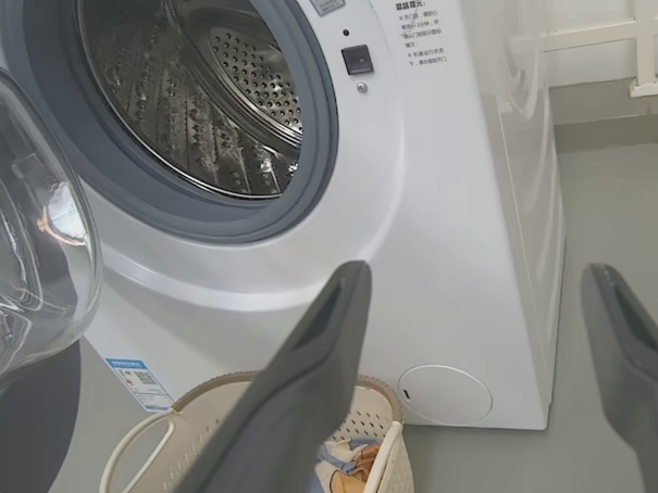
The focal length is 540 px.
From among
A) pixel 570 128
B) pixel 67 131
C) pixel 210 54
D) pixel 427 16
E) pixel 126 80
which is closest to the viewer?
pixel 427 16

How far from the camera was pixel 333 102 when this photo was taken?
18.39 inches

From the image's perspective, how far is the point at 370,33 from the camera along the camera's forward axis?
41.3 centimetres

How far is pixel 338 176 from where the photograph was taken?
508 millimetres

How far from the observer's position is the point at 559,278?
2.458 ft

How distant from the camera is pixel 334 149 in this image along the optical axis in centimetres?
49.4

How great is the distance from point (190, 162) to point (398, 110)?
0.36 meters

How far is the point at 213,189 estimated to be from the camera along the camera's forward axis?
26.82 inches

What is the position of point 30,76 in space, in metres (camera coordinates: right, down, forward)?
(-0.278, -0.163, 0.582)

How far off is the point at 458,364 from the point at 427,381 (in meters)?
0.05

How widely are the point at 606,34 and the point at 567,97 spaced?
0.570 feet

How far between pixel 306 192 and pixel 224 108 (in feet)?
1.36

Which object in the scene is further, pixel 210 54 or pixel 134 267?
pixel 210 54

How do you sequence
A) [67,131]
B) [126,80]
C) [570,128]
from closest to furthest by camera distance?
[67,131] → [126,80] → [570,128]

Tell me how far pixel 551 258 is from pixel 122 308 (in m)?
0.55

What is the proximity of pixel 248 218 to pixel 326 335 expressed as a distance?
505mm

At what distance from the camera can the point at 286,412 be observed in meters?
0.08

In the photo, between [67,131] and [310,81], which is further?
[67,131]

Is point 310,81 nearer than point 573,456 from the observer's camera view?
Yes

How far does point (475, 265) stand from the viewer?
47.8cm

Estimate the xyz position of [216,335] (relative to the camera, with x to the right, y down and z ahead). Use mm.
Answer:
(-129, 104, 688)

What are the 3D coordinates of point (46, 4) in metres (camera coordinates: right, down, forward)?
(-0.260, -0.228, 0.566)

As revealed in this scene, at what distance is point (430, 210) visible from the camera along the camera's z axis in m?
0.46
